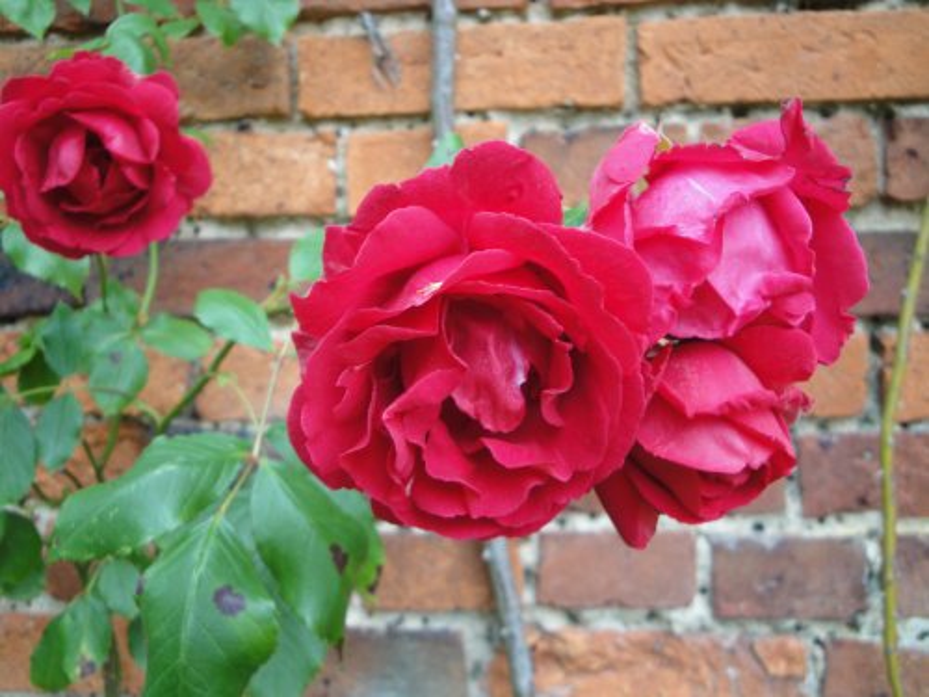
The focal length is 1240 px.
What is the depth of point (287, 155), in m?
0.795
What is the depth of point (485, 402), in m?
0.414
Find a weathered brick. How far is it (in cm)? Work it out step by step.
Location: (480, 69)
Endpoints: (301, 80), (621, 58)
Apparent size = sqrt((621 - 301)**2 + (80 - 58)**2) = 321 px
Actual size ~ 20.3 cm
Distance = focal length * actual size / apparent size = 1240 * 20.3 / 321 = 78.4 cm
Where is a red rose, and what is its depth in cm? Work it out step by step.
Location: (471, 352)
Endpoints: (426, 526), (519, 151)
Apparent size = sqrt((519 - 426)**2 + (526 - 151)**2) = 386 px
Actual size ~ 12.9 cm
Distance = focal length * actual size / apparent size = 1240 * 12.9 / 386 = 41.4 cm
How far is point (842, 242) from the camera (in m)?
0.439
